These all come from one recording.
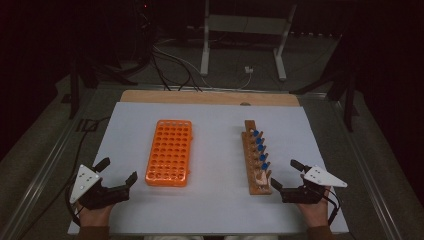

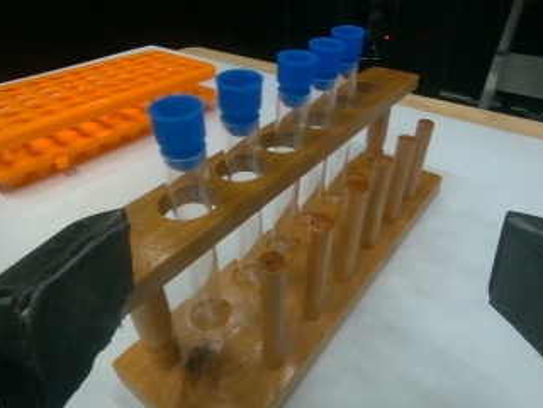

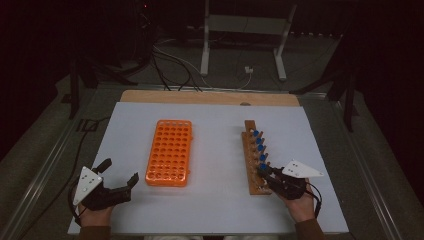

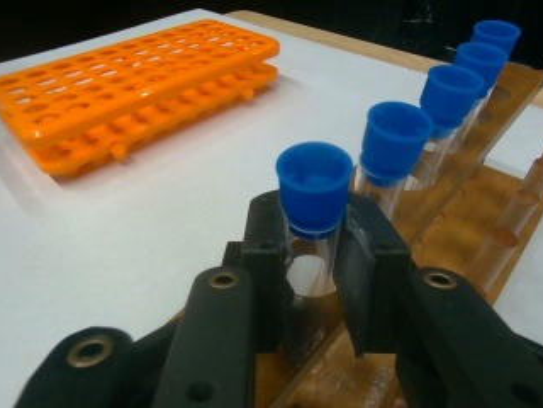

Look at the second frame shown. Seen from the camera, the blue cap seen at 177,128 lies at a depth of 0.109 meters.
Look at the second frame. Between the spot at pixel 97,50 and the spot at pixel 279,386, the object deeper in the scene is the spot at pixel 97,50.
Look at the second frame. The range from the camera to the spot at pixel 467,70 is 1.990 meters.
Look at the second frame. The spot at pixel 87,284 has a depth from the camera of 0.069 meters.
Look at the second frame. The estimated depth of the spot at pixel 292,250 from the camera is 0.215 meters.
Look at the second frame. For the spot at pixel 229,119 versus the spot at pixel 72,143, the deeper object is the spot at pixel 72,143.
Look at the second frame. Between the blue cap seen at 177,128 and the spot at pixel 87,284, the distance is 0.055 meters.
